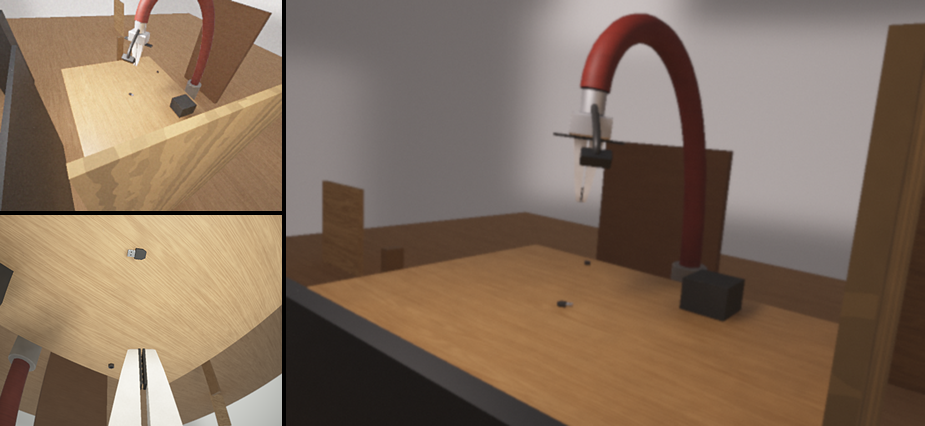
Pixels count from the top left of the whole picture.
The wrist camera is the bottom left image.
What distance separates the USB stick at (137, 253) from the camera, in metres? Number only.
0.275
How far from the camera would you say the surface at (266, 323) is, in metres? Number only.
1.825
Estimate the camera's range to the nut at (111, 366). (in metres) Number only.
0.482
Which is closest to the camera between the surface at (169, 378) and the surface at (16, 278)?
surface at (16, 278)
